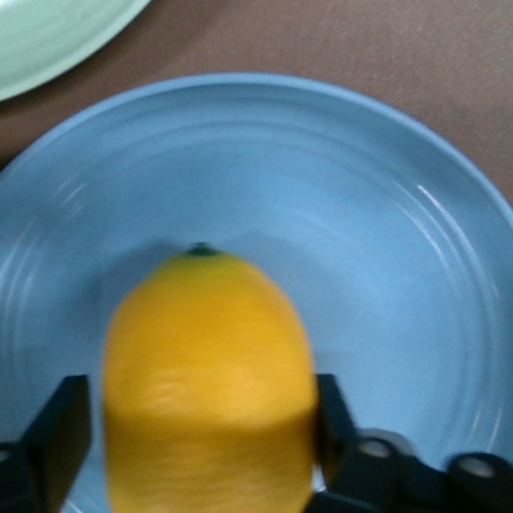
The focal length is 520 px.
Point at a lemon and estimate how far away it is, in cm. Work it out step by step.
Position in the image: (208, 385)
Endpoints: (103, 389), (317, 389)
Size in the image = 317 − 103 = 214 px
Actual size ≈ 5.5 cm
Depth = focal length × actual size / size in the image = 520 × 5.5 / 214 = 13.4 cm
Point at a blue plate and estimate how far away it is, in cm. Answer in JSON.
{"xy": [405, 243], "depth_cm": 16.3}
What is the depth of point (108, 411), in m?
0.132
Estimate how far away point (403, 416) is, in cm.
17.8
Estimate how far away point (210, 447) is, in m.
0.121
